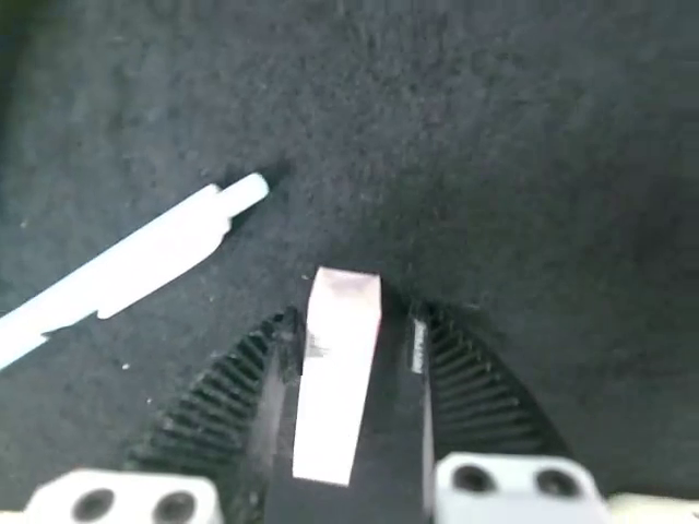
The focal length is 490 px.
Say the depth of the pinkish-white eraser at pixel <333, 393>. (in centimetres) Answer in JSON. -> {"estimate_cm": 12.9}
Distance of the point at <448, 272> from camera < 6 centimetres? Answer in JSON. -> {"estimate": false}
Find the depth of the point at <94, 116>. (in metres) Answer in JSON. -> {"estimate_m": 0.110}
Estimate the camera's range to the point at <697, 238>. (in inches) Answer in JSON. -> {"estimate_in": 4.5}
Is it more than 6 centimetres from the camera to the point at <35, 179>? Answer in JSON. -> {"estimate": true}
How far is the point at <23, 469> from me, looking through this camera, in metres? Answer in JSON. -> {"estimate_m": 0.171}
